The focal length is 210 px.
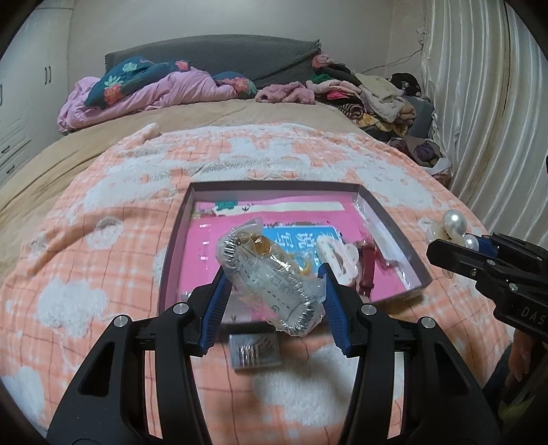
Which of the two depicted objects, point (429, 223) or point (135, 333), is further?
point (429, 223)

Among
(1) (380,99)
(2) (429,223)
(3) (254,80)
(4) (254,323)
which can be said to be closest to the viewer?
(4) (254,323)

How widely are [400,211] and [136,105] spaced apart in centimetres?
148.9

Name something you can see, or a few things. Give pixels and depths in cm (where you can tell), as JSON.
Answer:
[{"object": "orange blanket", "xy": [102, 274], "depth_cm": 20.2}, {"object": "red strap", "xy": [368, 264], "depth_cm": 22.1}, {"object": "clear plastic packet", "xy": [266, 274]}, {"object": "shallow box", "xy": [390, 226], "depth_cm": 29.0}, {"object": "blue card", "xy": [301, 240], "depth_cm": 28.5}]

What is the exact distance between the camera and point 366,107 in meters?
1.438

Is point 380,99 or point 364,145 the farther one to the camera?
point 380,99

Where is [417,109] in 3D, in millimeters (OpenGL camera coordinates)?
(1285, 972, -1368)

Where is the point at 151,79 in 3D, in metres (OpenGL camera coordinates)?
(-0.810, 0.919, -0.996)

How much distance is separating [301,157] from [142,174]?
1.272 ft

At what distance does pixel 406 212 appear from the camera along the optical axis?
37.1 cm

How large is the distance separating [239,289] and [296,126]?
0.728 metres

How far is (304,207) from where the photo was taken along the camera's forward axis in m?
0.347

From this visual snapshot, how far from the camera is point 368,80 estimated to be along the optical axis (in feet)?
4.861

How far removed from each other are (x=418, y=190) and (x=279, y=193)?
1.256 feet

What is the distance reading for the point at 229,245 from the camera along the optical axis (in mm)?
104

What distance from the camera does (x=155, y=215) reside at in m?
0.288

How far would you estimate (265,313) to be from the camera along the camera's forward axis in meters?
0.101

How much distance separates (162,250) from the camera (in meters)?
0.249
